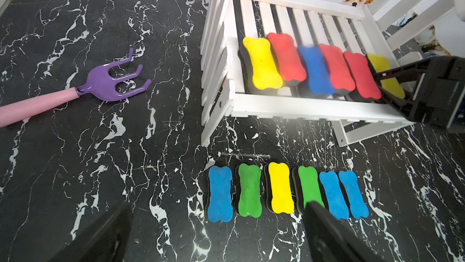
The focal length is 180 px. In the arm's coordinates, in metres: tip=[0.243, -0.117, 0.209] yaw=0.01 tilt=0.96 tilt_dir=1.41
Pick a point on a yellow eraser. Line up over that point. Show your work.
Yellow eraser: at (267, 79)
Where the gripper would land: (186, 208)
Offset right in the image ≈ 0.068 m
Offset up in the image ≈ 0.122 m
Image right, in the arm's axes = (cos(yaw), sin(yaw)) = (cos(0.01), sin(0.01)) = (1.000, 0.010)
Image up, in the arm's axes = (-sin(yaw), cos(yaw)) = (-0.010, 1.000)
Move = offset right × image right + offset up × image up = 0.068 × (1.000, 0.010) + 0.122 × (-0.010, 1.000) = (0.067, 0.123) m
Target = tip + move = (0.243, -0.117) + (0.067, 0.123) = (0.310, 0.006) m
Length of the move = √(0.067² + 0.123²) = 0.140 m
Lined up before the move (within 0.02 m)? 0.140 ≥ 0.02, so no
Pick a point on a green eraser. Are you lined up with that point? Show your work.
Green eraser: at (249, 172)
Where the gripper would land: (186, 208)
Offset right in the image ≈ 0.093 m
Offset up in the image ≈ 0.047 m
Image right, in the arm's axes = (cos(yaw), sin(yaw)) = (cos(0.01), sin(0.01)) = (1.000, 0.010)
Image up, in the arm's axes = (-sin(yaw), cos(yaw)) = (-0.010, 1.000)
Move = offset right × image right + offset up × image up = 0.093 × (1.000, 0.010) + 0.047 × (-0.010, 1.000) = (0.093, 0.048) m
Target = tip + move = (0.243, -0.117) + (0.093, 0.048) = (0.336, -0.069) m
Length of the move = √(0.093² + 0.048²) = 0.105 m
Lined up (within 0.02 m)? 0.105 ≥ 0.02, so no
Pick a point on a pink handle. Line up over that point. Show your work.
Pink handle: at (9, 114)
Where the gripper would land: (186, 208)
Offset right in the image ≈ -0.253 m
Offset up in the image ≈ 0.108 m
Image right, in the arm's axes = (cos(yaw), sin(yaw)) = (cos(0.01), sin(0.01)) = (1.000, 0.010)
Image up, in the arm's axes = (-sin(yaw), cos(yaw)) = (-0.010, 1.000)
Move = offset right × image right + offset up × image up = -0.253 × (1.000, 0.010) + 0.108 × (-0.010, 1.000) = (-0.254, 0.105) m
Target = tip + move = (0.243, -0.117) + (-0.254, 0.105) = (-0.011, -0.012) m
Length of the move = √((-0.254)² + 0.105²) = 0.275 m
Lined up before the move (within 0.02 m)? 0.275 ≥ 0.02, so no
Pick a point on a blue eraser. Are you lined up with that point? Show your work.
Blue eraser: at (359, 210)
Where the gripper would land: (186, 208)
Offset right in the image ≈ 0.287 m
Offset up in the image ≈ -0.005 m
Image right, in the arm's axes = (cos(yaw), sin(yaw)) = (cos(0.01), sin(0.01)) = (1.000, 0.010)
Image up, in the arm's axes = (-sin(yaw), cos(yaw)) = (-0.010, 1.000)
Move = offset right × image right + offset up × image up = 0.287 × (1.000, 0.010) + (-0.005) × (-0.010, 1.000) = (0.287, -0.002) m
Target = tip + move = (0.243, -0.117) + (0.287, -0.002) = (0.530, -0.119) m
Length of the move = √(0.287² + (-0.002)²) = 0.287 m
Lined up (within 0.02 m)? 0.287 ≥ 0.02, so no
